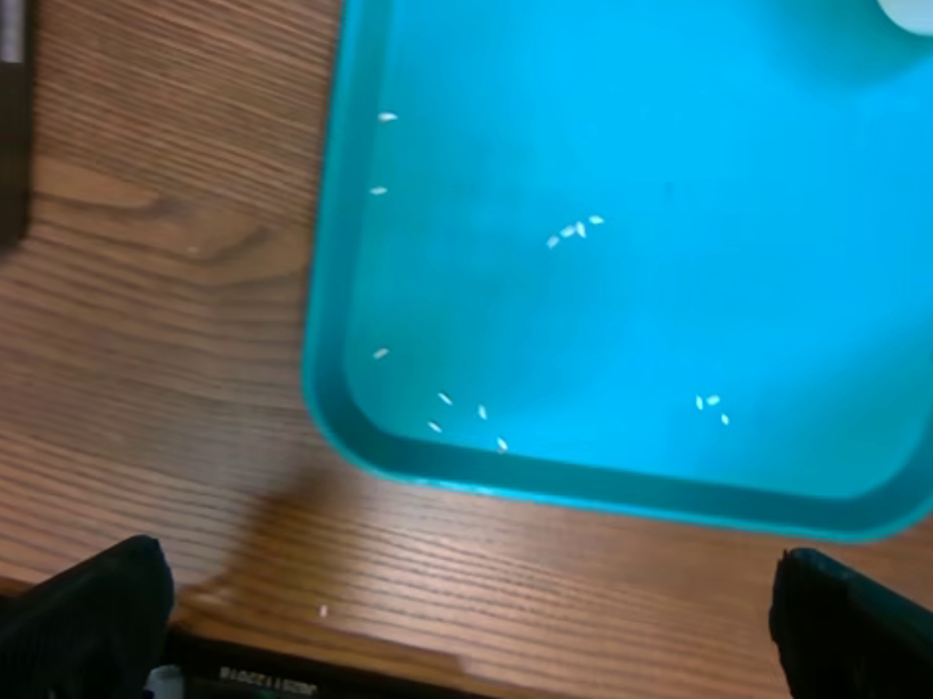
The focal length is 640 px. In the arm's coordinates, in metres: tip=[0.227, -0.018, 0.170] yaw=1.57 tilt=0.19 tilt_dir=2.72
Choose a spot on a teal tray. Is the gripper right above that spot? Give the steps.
Teal tray: at (777, 139)
Spot straight below the gripper: (439, 310)
Error right in the image ≈ 0.135 m
Error up in the image ≈ 0.069 m
Image right, in the arm's axes = (cos(yaw), sin(yaw)) = (cos(1.57), sin(1.57)) = (0.001, 1.000)
Image up, in the arm's axes = (-sin(yaw), cos(yaw)) = (-1.000, 0.001)
Move = error right * image right + error up * image up = 0.135 * (0.001, 1.000) + 0.069 * (-1.000, 0.001) = (-0.069, 0.135) m
Goal = tip + move = (0.227, -0.018) + (-0.069, 0.135) = (0.158, 0.117) m
Length of the move = sqrt((-0.069)^2 + 0.135^2) = 0.152 m
Lined up (within 0.02 m)? 0.152 >= 0.02, so no
